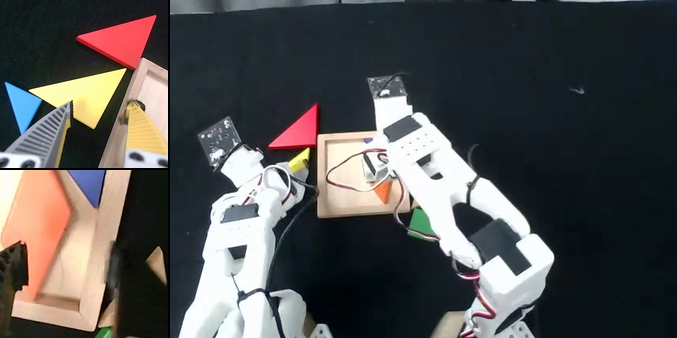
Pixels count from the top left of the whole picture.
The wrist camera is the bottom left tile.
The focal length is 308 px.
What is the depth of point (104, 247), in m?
0.153
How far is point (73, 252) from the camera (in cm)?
16.1
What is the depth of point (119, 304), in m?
0.095
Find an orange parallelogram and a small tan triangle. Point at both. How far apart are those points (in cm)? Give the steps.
Orange parallelogram: at (38, 216), depth ≈ 15.1 cm
Small tan triangle: at (156, 261), depth ≈ 15.3 cm
Difference in the image plane ≈ 6.2 cm
Depth difference = 15.3 - 15.1 = 0.2 cm
Straight-line distance = √(difference in the image plane² + depth difference²) = √(6.2² + 0.2²) = 6.2 cm
